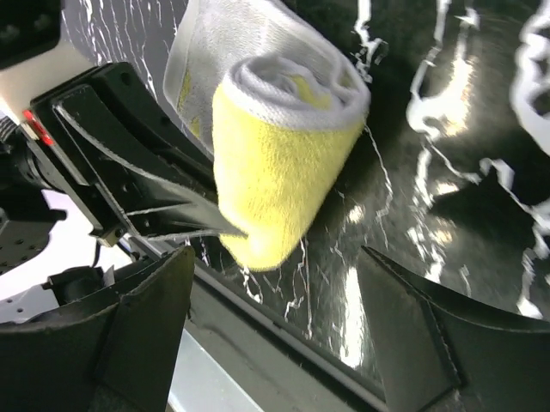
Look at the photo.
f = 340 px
Which is closer to where the photo was taken from, the spot at [473, 50] or the spot at [380, 62]?
(1) the spot at [473, 50]
(2) the spot at [380, 62]
(1) the spot at [473, 50]
How far from the camera would you say the spot at [477, 174] is?
(1) 0.135 m
(2) 0.017 m
(3) 0.033 m
(4) 0.067 m
(1) 0.135 m
What's the camera-distance offset of the spot at [374, 358] beyond the spot at [19, 117]?
(1) 0.049 m
(2) 0.071 m
(3) 0.034 m
(1) 0.049 m
Let me know whether the spot at [423, 360] is farther from the camera than 0.1 m.
(1) No
(2) Yes
(1) No
At what distance from the camera does the spot at [88, 358] appear?
(1) 0.036 m
(2) 0.066 m
(2) 0.066 m
Roughly how far is the spot at [88, 358] from the spot at [380, 62] in the actual scene?
(1) 0.320 m
(2) 0.035 m
(3) 0.073 m
(4) 0.153 m
(4) 0.153 m
If you stretched a string from the spot at [477, 174] straight to the spot at [423, 360], how long would it be?
(1) 0.150 m
(2) 0.050 m
(3) 0.087 m
(3) 0.087 m
